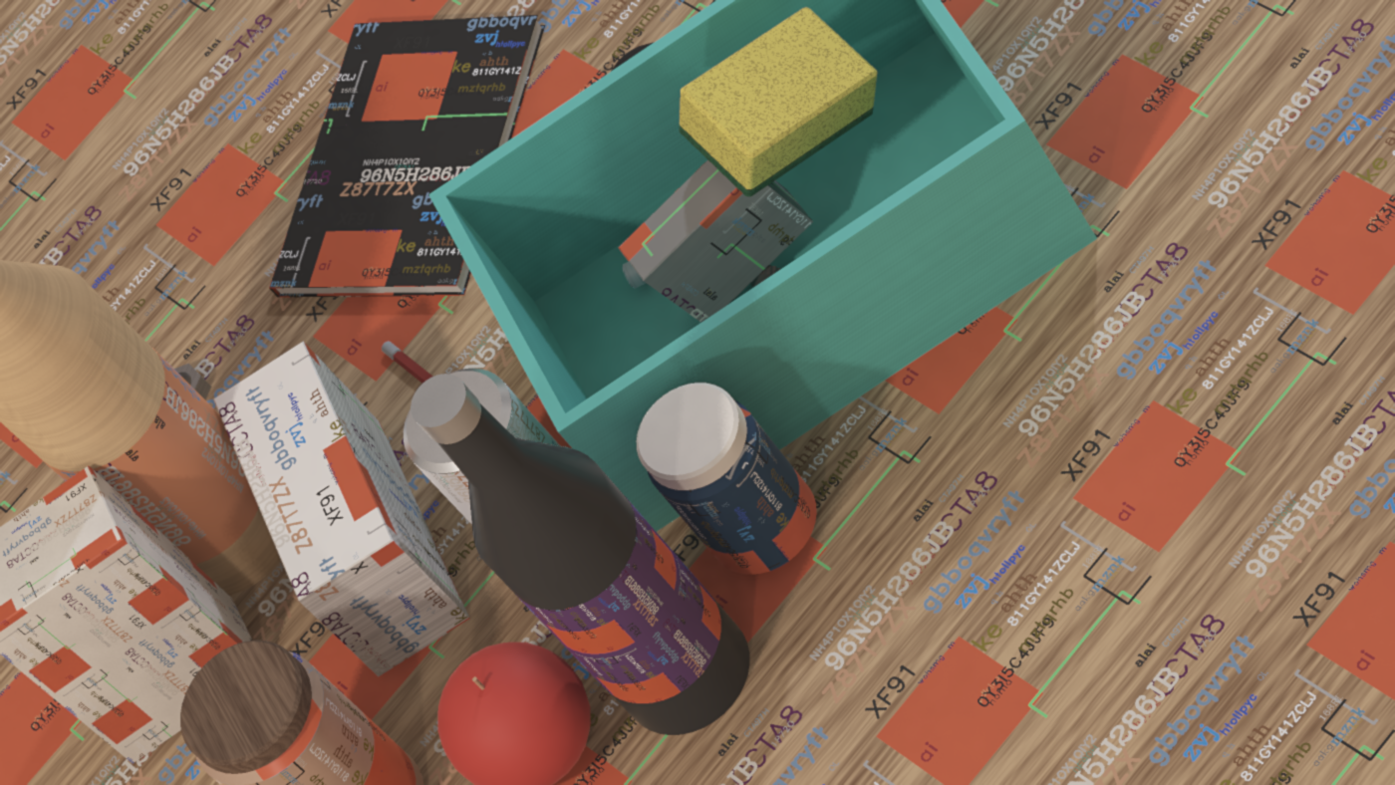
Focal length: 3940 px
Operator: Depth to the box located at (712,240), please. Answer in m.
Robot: 2.20
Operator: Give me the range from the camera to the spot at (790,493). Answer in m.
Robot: 2.13
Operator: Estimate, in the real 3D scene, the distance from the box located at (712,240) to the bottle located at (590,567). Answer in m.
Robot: 0.28
